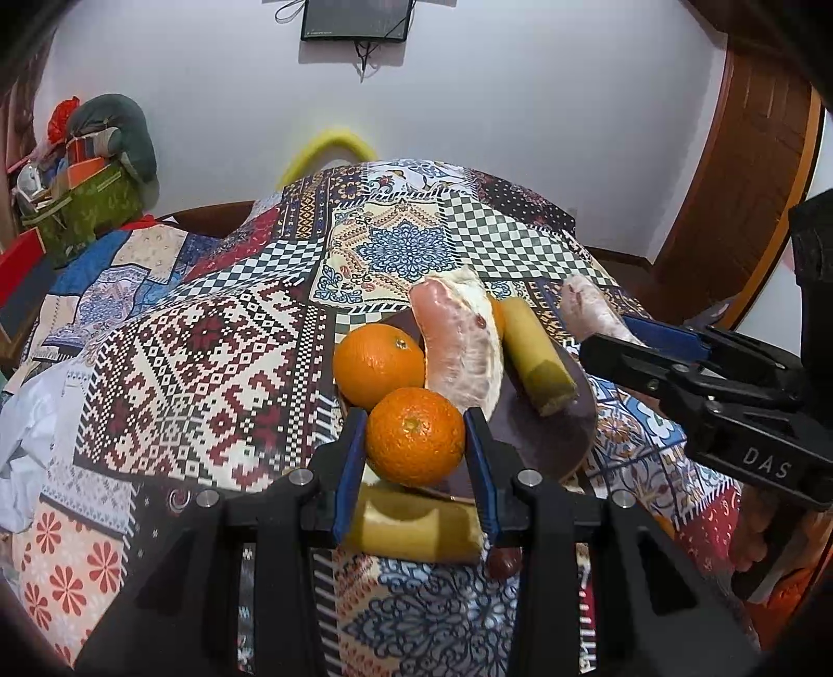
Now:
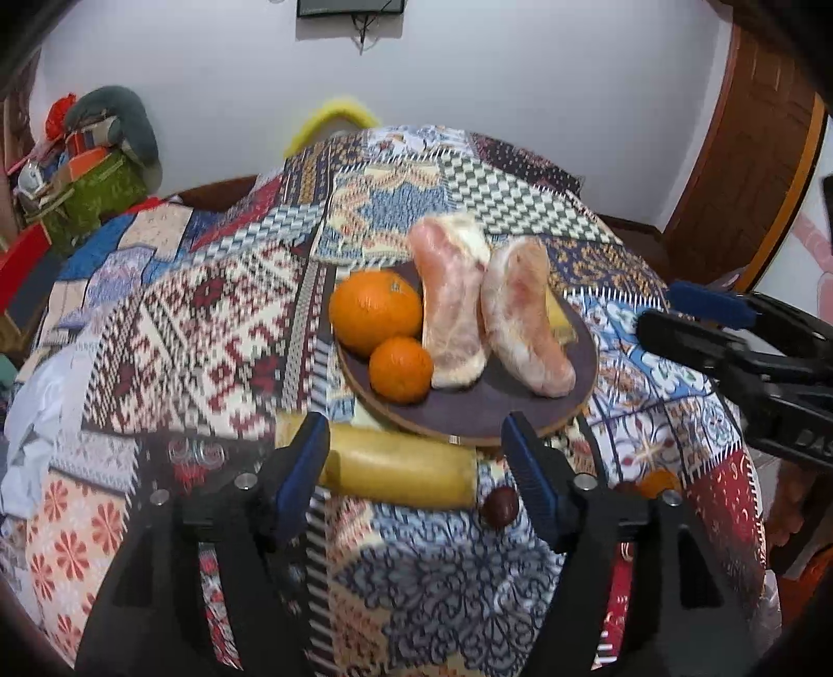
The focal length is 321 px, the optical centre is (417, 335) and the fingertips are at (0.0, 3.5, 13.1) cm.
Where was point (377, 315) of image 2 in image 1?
[382, 372]
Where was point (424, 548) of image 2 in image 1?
[430, 600]
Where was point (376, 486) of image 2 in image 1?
[382, 542]
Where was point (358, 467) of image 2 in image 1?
[366, 527]
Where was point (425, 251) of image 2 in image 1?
[426, 307]
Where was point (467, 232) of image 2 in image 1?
[468, 287]
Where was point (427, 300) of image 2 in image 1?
[429, 356]
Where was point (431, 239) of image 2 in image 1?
[433, 295]
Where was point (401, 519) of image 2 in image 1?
[408, 573]
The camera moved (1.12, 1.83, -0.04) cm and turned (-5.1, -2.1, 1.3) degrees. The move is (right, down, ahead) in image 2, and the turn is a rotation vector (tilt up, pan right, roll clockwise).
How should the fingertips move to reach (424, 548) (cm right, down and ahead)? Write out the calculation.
Match in image 1: (430, 600)
Lens distortion: too large to triangulate
Estimated depth ≈ 13.9 cm
Right of the camera ≈ 0.3 cm
Down from the camera ≈ 11.0 cm
From the fingertips = (right, down, depth) - fingertips = (0.3, 11.0, 13.9) - (0.0, 3.5, 13.1) = (0.3, 7.5, 0.8) cm
Is that point where the fingertips would close? no
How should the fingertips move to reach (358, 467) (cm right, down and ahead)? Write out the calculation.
Match in image 1: (366, 527)
Lens distortion: large, but it mostly cancels out here
Without the rotation = (366, 527) rotated by (5.1, 2.1, -1.3) degrees = (384, 490)
Parallax in x = 384 - 358 = 26 px
Pixels from centre = 384 - 417 = -33 px
Depth = (focal length × move right - pixels from centre × move ahead) / parallax = (321 × 1.12 - (-33) × (-0.04)) / 26 = (359.52 - 1.32) / 26 = 358.2 / 26 = 13.8 cm
Right of the camera ≈ -2.7 cm
Down from the camera ≈ 6.1 cm
From the fingertips = (right, down, depth) - fingertips = (-2.7, 6.1, 13.8) - (0.0, 3.5, 13.1) = (-2.7, 2.6, 0.7) cm
Is that point where the fingertips would close? no
